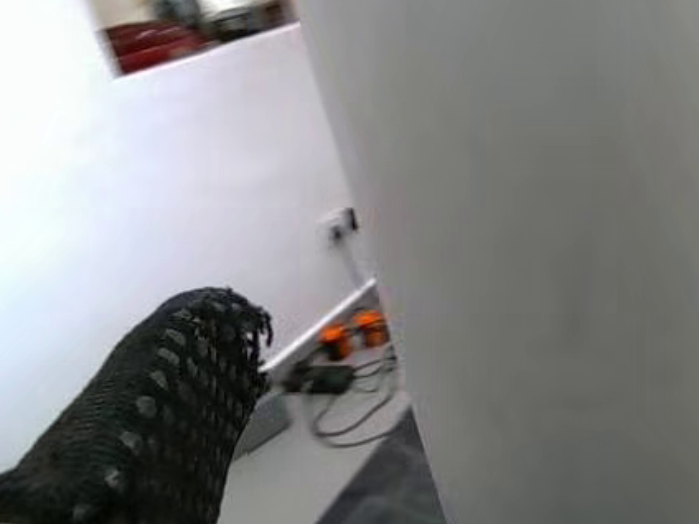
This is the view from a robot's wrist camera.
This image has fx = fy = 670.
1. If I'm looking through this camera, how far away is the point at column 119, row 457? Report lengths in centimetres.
6.4 centimetres
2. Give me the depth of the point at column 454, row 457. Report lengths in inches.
2.5 inches
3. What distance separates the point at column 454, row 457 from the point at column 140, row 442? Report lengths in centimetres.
3.0 centimetres
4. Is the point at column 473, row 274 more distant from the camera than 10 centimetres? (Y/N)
N
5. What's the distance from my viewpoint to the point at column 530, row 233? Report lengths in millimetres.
49 millimetres
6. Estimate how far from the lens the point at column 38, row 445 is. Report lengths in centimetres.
6.5 centimetres
